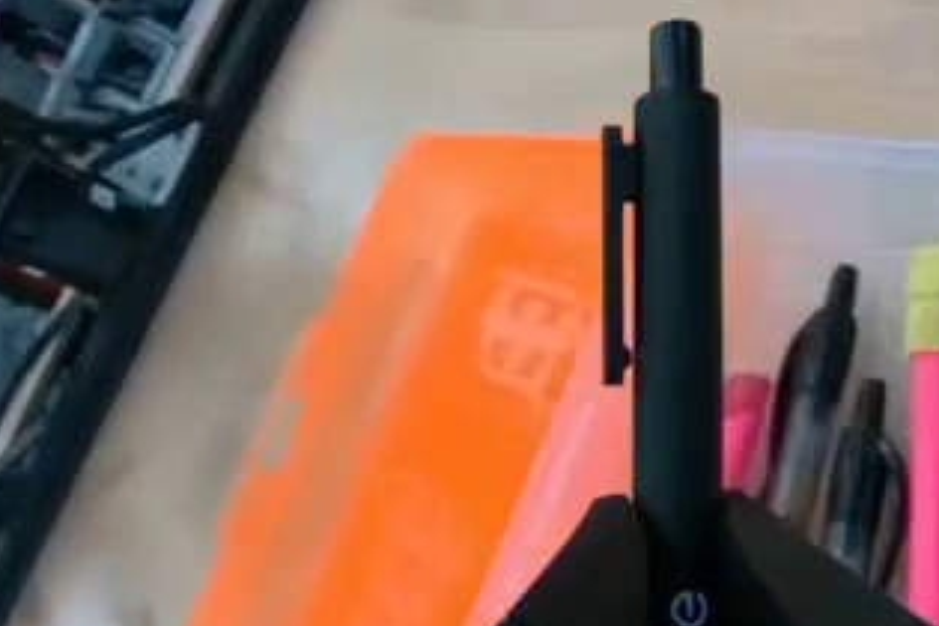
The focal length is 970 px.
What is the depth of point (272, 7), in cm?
50.7
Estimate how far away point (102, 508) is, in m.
0.470
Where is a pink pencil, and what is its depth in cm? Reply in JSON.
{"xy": [928, 272], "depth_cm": 19.2}
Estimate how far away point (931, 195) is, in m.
0.209
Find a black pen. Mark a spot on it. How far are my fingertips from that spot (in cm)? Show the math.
Where the fingertips would meet: pixel (674, 535), depth ≈ 10.9 cm
Black pen: pixel (862, 535), depth ≈ 18.0 cm
Forward = object depth - fingertip depth = 18.0 - 10.9 = 7.1 cm
Right of the fingertips ≈ 4.2 cm
Down from the fingertips ≈ 1.2 cm
Straight-line distance = √(forward² + right² + down²) = √(7.1² + 4.2² + 1.2²) = 8.3 cm
